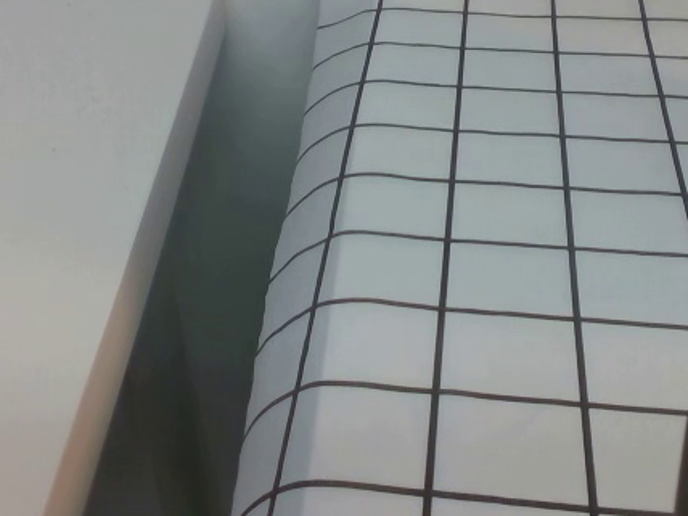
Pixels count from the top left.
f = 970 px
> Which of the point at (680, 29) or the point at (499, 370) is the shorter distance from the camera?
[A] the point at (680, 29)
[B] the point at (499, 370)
[B]
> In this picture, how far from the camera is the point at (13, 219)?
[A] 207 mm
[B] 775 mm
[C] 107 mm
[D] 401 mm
[D]
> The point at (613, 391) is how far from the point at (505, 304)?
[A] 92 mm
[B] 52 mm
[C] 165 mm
[B]
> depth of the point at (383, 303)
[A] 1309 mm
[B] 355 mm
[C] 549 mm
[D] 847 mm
[B]
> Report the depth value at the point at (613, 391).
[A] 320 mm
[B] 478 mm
[A]
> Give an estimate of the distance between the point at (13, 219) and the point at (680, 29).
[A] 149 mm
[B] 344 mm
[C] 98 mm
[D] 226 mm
[B]
